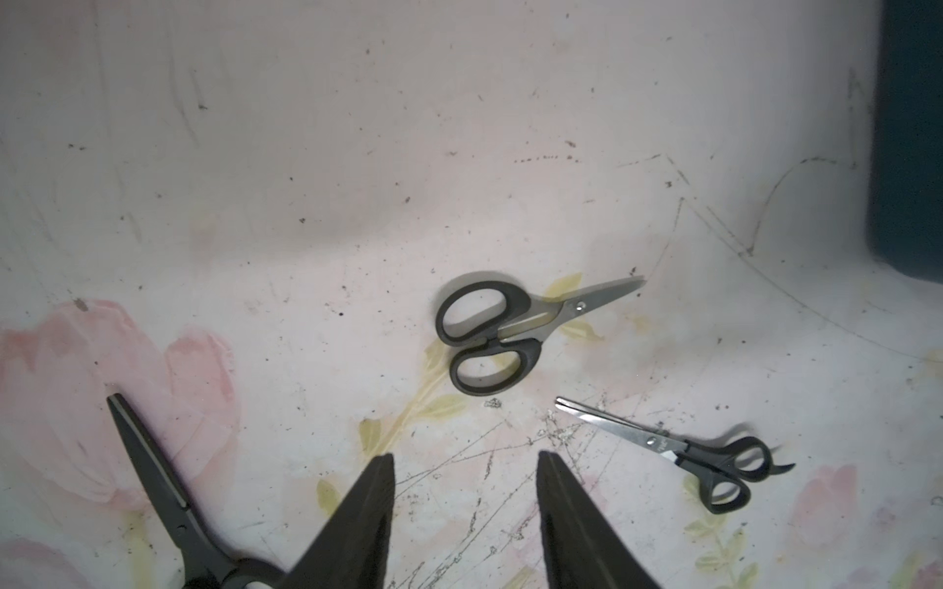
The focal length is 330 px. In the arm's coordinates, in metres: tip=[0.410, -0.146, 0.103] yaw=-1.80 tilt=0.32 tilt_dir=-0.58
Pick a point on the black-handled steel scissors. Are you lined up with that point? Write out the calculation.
Black-handled steel scissors: pixel (708, 463)
Where the gripper would land: (447, 358)
Offset right in the picture ≈ 0.165 m
Offset up in the picture ≈ -0.072 m
Picture right, in the arm's axes = (cos(yaw), sin(yaw)) = (cos(-1.80), sin(-1.80)) = (-0.227, -0.974)
Picture up, in the arm's axes = (-sin(yaw), cos(yaw)) = (0.974, -0.227)
Move = offset right * picture right + offset up * picture up = 0.165 * (-0.227, -0.974) + (-0.072) * (0.974, -0.227) = (-0.108, -0.144) m
New position = tip + move = (0.410, -0.146) + (-0.108, -0.144) = (0.302, -0.290) m
Length of the move = sqrt((-0.108)^2 + (-0.144)^2) = 0.180 m
Lined up (within 0.02 m)? 0.180 >= 0.02, so no
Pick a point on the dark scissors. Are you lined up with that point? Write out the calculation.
Dark scissors: pixel (184, 524)
Where the gripper would land: (447, 358)
Offset right in the picture ≈ -0.139 m
Offset up in the picture ≈ -0.078 m
Picture right, in the arm's axes = (cos(yaw), sin(yaw)) = (cos(-1.80), sin(-1.80)) = (-0.227, -0.974)
Picture up, in the arm's axes = (-sin(yaw), cos(yaw)) = (0.974, -0.227)
Move = offset right * picture right + offset up * picture up = -0.139 * (-0.227, -0.974) + (-0.078) * (0.974, -0.227) = (-0.044, 0.153) m
New position = tip + move = (0.410, -0.146) + (-0.044, 0.153) = (0.366, 0.007) m
Length of the move = sqrt((-0.044)^2 + 0.153^2) = 0.159 m
Lined up (within 0.02 m)? 0.159 >= 0.02, so no
